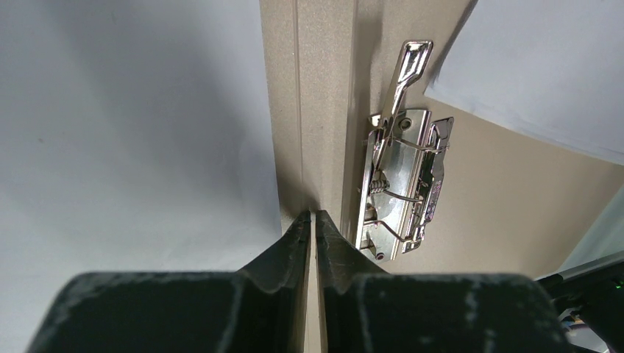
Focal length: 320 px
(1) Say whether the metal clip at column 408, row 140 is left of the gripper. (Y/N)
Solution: N
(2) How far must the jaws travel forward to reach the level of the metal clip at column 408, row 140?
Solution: 1.2 cm
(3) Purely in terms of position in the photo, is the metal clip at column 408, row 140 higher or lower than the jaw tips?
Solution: higher
